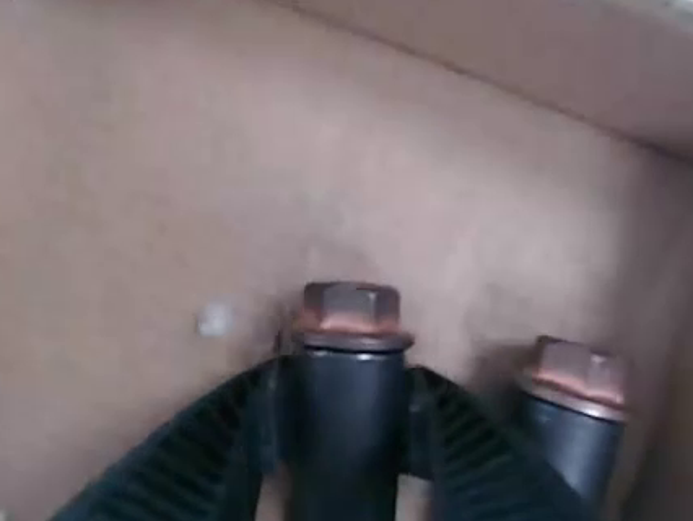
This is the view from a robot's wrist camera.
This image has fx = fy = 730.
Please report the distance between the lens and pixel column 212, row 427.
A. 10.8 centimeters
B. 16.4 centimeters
A.

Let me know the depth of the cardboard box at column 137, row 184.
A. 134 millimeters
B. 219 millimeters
A.

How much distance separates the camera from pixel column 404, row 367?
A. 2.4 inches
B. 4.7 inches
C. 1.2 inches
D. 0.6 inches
B.

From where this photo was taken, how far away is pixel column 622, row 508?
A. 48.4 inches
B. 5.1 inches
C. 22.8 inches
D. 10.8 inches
B.

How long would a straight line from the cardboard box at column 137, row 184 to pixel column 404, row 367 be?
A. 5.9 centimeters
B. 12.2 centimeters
A.

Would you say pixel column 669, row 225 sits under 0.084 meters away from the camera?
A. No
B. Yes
A.

